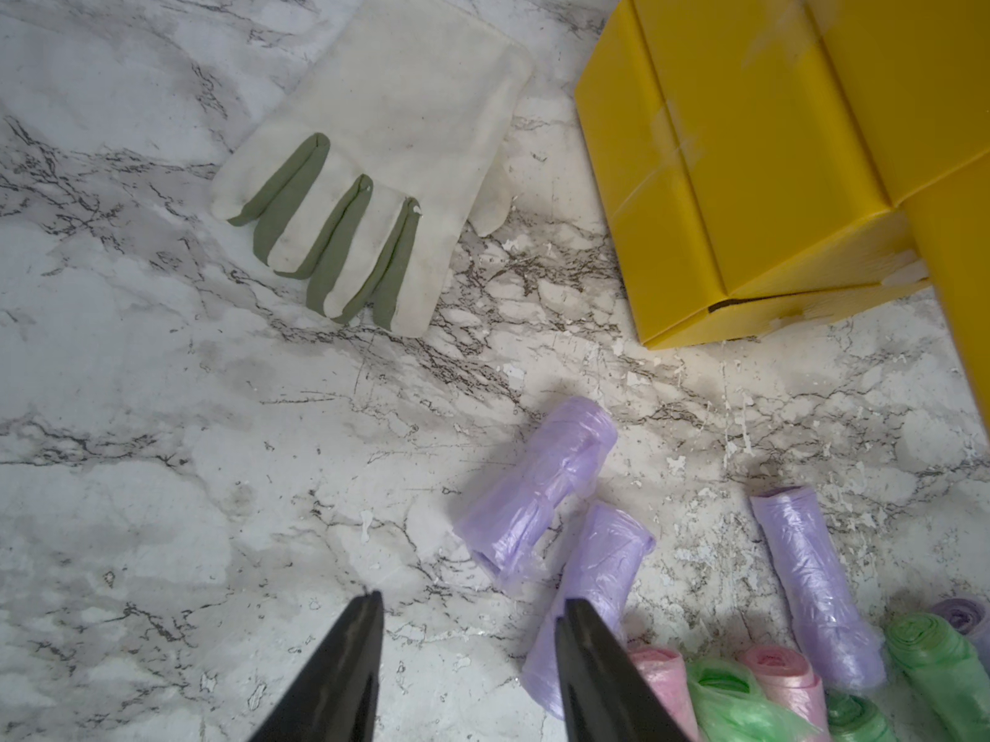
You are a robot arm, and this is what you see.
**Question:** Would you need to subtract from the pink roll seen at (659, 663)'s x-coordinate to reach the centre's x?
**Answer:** Yes.

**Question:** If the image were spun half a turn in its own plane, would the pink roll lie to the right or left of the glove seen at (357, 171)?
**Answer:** Left.

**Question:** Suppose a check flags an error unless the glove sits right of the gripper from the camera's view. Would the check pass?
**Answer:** No.

